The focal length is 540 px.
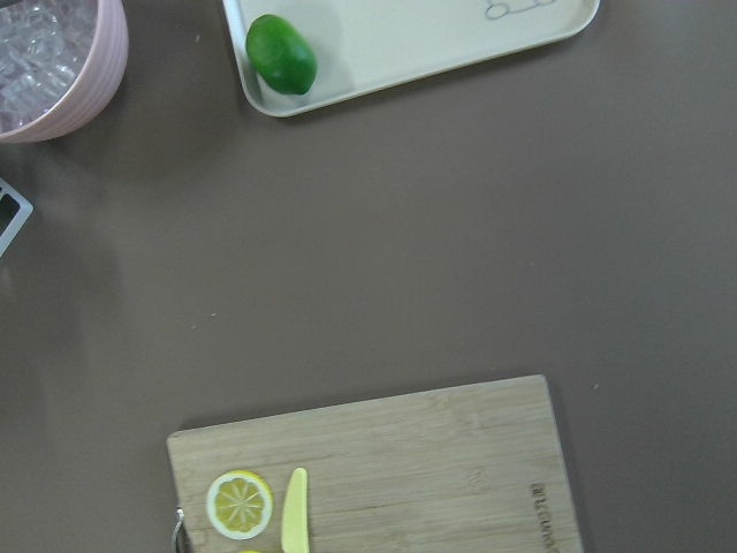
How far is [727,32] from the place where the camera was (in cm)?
42.6

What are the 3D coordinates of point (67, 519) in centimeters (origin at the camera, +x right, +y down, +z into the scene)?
(-28.3, 22.5, 50.0)

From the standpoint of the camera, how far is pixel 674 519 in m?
0.426

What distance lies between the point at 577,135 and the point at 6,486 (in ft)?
2.008

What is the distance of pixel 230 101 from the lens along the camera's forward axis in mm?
483

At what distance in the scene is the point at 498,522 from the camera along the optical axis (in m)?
0.433

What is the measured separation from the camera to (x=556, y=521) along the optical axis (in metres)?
0.427

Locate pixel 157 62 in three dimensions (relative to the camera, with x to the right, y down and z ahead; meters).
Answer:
(-0.196, -0.200, 0.494)

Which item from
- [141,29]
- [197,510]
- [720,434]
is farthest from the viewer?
[141,29]

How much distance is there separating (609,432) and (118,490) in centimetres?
43.7

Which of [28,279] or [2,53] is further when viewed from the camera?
[28,279]

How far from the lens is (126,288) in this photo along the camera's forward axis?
1.624 feet

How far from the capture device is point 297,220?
0.474 metres

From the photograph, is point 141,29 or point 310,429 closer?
point 310,429

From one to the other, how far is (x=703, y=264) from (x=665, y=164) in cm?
8.6

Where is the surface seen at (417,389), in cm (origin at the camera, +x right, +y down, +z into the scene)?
(4.1, 9.4, 45.7)

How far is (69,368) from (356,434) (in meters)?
0.279

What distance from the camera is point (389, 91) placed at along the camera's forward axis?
0.463 m

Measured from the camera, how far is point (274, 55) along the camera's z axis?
42.9 cm

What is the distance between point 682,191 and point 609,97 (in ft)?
0.316

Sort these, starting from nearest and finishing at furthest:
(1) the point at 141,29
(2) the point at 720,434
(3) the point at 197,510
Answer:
1. (2) the point at 720,434
2. (3) the point at 197,510
3. (1) the point at 141,29

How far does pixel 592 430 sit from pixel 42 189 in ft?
1.772
